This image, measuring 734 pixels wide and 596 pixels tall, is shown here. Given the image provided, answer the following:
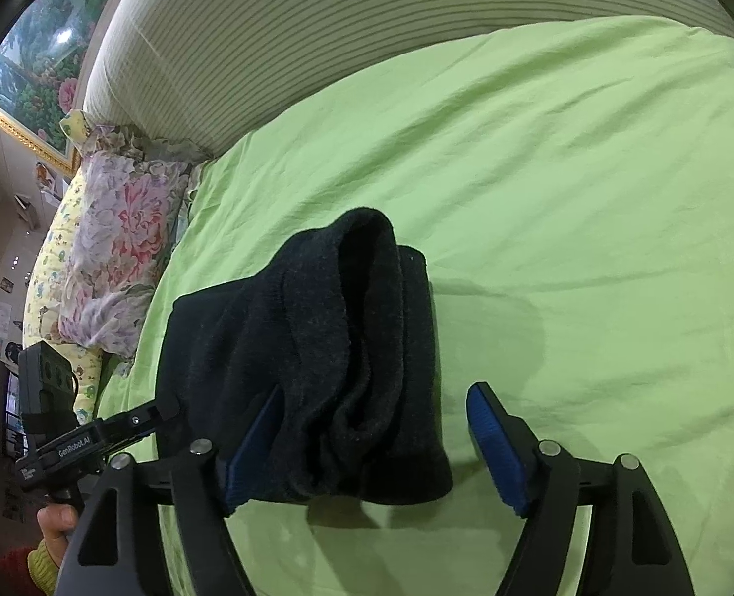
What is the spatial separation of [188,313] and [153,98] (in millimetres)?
370

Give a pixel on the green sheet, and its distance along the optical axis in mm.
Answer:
(575,227), 132 mm

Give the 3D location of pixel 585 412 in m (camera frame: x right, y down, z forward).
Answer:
(0.098, 0.051, 0.104)

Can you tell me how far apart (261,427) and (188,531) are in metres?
0.046

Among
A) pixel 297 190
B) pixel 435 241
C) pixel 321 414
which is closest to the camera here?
pixel 321 414

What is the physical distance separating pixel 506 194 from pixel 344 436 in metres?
0.155

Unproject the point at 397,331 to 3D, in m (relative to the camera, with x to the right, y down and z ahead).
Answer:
(0.011, 0.012, 0.111)

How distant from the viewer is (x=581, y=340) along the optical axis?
0.383 feet

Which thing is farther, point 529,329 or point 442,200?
point 442,200

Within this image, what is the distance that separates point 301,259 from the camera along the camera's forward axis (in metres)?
0.114

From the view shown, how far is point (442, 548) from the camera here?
0.367ft

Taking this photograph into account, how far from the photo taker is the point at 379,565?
0.403 ft

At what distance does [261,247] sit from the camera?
26.9 cm

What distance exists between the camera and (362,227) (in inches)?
4.49

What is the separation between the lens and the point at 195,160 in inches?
17.14

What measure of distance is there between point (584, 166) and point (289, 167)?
0.254 meters

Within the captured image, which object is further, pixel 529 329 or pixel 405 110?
pixel 405 110

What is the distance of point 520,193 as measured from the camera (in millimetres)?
155
